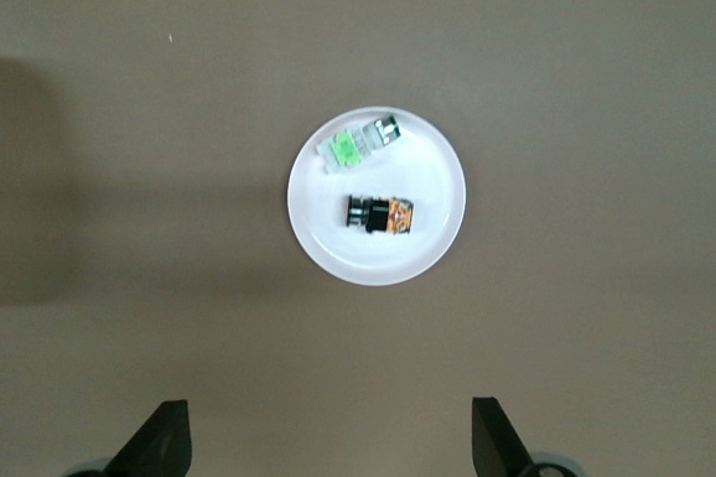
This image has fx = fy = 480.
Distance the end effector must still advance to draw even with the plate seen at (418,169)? About 0.350 meters, forward only.
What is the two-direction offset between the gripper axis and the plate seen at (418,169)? The gripper should go 0.073 meters right and 0.087 meters up.
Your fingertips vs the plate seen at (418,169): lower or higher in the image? In the image, the fingertips appear lower than the plate seen at (418,169).
